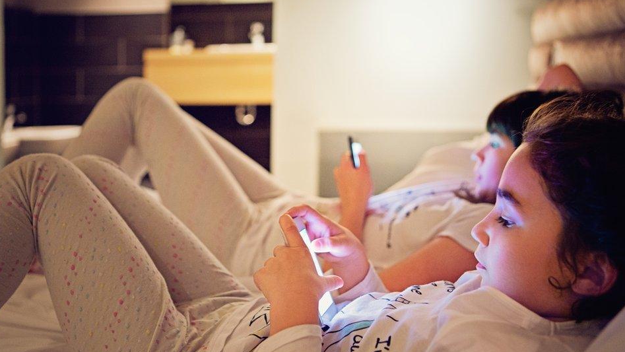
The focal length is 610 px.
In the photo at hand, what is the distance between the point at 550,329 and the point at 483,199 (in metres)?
0.72

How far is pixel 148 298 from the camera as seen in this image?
0.95m

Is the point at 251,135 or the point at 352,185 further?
the point at 251,135

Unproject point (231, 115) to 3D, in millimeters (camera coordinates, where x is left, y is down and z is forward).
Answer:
(610, -457, 4625)

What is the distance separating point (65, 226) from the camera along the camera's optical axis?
100 centimetres

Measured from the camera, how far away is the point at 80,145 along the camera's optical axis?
5.43 feet

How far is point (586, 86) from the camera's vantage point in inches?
78.0

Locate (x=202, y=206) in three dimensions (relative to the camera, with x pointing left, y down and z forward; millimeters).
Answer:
(290, 80, 1628)

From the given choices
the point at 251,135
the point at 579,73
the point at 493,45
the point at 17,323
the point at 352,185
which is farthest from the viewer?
the point at 251,135

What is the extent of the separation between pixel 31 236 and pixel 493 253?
2.40ft

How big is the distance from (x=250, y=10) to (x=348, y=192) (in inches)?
127

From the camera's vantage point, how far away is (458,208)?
1.47 m

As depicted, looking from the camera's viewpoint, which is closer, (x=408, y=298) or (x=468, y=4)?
(x=408, y=298)

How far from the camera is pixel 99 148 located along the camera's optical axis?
5.44ft

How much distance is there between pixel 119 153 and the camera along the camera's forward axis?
1692mm

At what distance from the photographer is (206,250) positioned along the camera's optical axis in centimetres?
120

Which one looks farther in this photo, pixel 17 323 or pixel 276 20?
pixel 276 20

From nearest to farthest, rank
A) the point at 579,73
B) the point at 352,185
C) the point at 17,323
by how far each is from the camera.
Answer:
the point at 17,323
the point at 352,185
the point at 579,73

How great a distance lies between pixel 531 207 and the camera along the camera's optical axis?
774 millimetres

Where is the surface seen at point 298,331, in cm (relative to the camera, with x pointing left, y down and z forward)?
(2, 20, 81)

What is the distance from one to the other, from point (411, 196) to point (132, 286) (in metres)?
0.93

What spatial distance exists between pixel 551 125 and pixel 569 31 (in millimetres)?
1559

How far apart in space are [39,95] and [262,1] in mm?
1890
